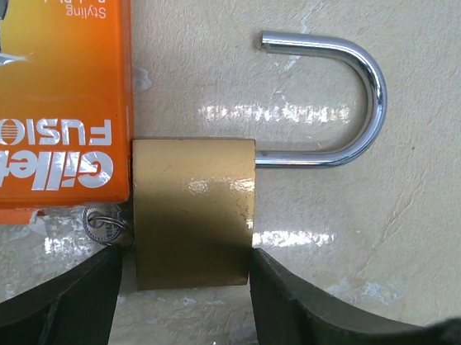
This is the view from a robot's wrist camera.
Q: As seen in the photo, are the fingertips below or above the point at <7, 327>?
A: above
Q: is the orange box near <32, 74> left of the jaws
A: yes
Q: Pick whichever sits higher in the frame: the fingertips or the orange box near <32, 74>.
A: the orange box near <32, 74>
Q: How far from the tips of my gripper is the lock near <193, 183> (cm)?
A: 3.6 cm
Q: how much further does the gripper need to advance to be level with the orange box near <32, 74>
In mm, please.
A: 24 mm
